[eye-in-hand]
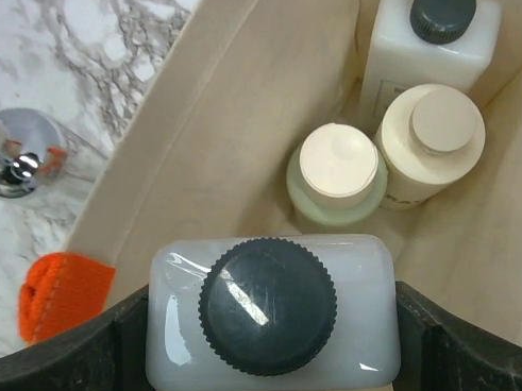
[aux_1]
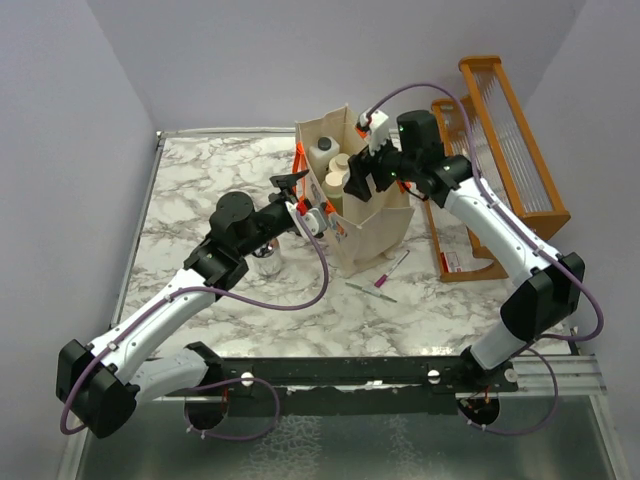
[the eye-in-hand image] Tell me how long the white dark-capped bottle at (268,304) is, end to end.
It's 7.1 cm long.
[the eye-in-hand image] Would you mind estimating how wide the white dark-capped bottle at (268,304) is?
About 4.2 cm, judging by the image.
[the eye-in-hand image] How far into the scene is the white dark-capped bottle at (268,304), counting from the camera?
Approximately 10.4 cm.
